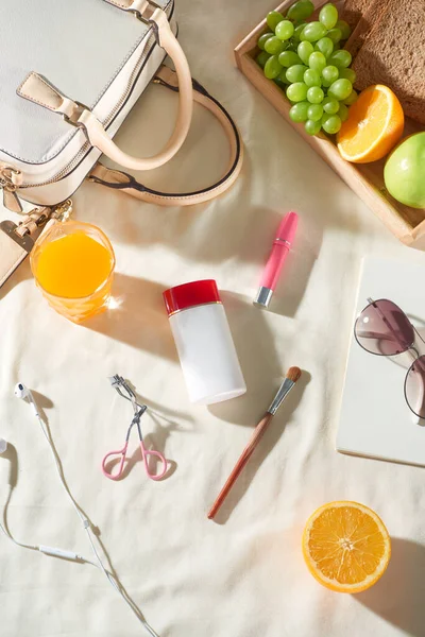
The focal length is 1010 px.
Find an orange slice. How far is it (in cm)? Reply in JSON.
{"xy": [345, 547], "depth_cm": 78.7}
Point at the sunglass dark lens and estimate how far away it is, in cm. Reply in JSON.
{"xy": [384, 329], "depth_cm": 84.2}
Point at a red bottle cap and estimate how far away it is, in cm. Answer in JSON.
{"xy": [190, 295], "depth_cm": 82.4}
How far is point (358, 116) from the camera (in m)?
0.840
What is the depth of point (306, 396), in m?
0.849
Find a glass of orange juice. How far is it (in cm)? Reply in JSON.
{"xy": [74, 269], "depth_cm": 82.7}
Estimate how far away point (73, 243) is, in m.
0.830
